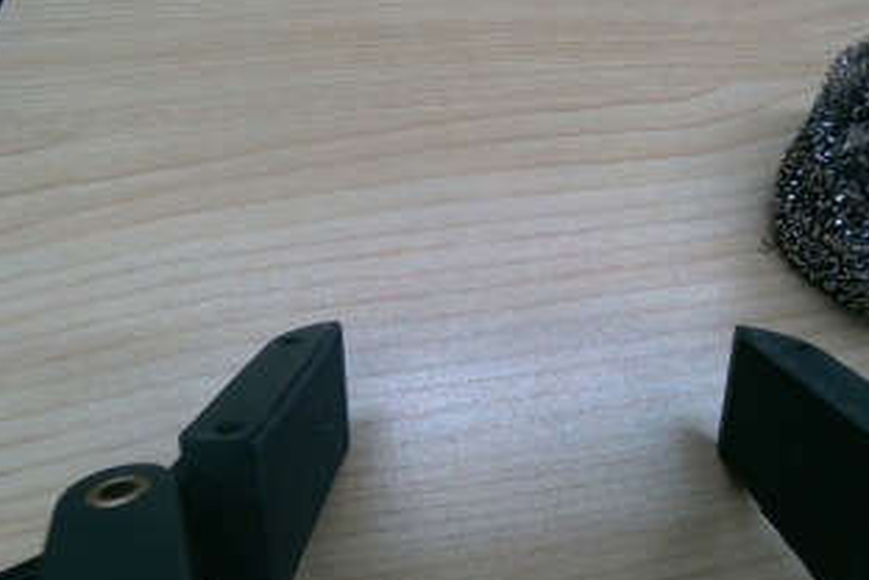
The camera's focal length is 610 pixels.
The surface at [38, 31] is 0 cm above the tabletop.
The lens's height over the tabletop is 10 cm.
